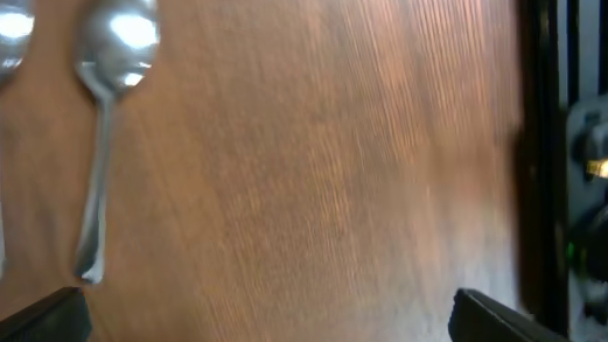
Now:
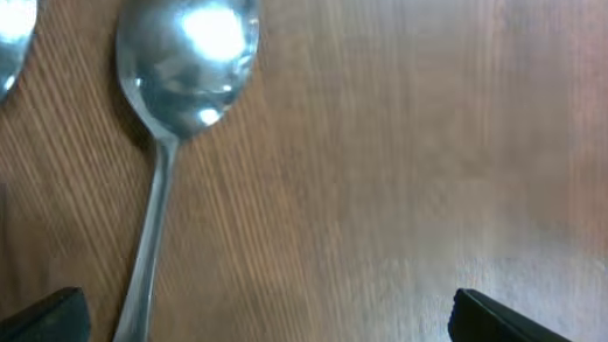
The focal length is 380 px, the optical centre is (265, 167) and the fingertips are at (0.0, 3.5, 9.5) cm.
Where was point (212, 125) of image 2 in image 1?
[136, 86]
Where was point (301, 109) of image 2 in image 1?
[194, 78]
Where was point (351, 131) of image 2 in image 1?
[227, 93]
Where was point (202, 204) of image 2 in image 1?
[134, 142]
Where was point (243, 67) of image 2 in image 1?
[152, 51]
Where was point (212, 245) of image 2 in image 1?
[142, 169]
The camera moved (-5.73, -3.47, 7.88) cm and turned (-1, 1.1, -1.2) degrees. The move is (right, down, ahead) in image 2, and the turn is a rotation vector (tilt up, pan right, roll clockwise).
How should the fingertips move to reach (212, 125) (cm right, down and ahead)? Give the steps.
Same point in image 1: (136, 86)
Lens distortion: small
With the camera's turn undone = (136, 86) rotated by (1, -1.1, 1.2) degrees = (129, 76)
Disparity in x = 129 - 212 = -83 px
Pixels from centre = 129 - 265 = -136 px
Depth = (focal length * move right - pixels from centre * move ahead) / disparity = (380 * (-5.73) - (-136) * 7.88) / (-83) = (-2177.4 - (-1071.68)) / (-83) = -1105.72 / (-83) = 13.3 cm
Right of the camera = (x - centre x) * depth / focal length = (212 - 265) * 13.3 / 380 = -1.9 cm
Down from the camera = (y - centre y) * depth / focal length = (125 - 167) * 13.3 / 380 = -1.5 cm
From the fingertips = (right, down, depth) - fingertips = (-1.9, -1.5, 13.3) - (0.0, 3.5, 9.5) = (-1.9, -5.0, 3.8) cm
Between the fingers? no
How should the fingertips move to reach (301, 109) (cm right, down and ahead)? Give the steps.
Same point in image 1: (194, 78)
Lens distortion: small
With the camera's turn undone = (194, 78) rotated by (1, -1.1, 1.2) degrees = (188, 69)
Disparity in x = 188 - 301 = -113 px
Pixels from centre = 188 - 265 = -77 px
Depth = (focal length * move right - pixels from centre * move ahead) / disparity = (380 * (-5.73) - (-77) * 7.88) / (-113) = (-2177.4 - (-606.76)) / (-113) = -1570.64 / (-113) = 13.9 cm
Right of the camera = (x - centre x) * depth / focal length = (301 - 265) * 13.9 / 380 = 1.3 cm
Down from the camera = (y - centre y) * depth / focal length = (109 - 167) * 13.9 / 380 = -2.1 cm
From the fingertips = (right, down, depth) - fingertips = (1.3, -2.1, 13.9) - (0.0, 3.5, 9.5) = (1.3, -5.6, 4.4) cm
Between the fingers? no
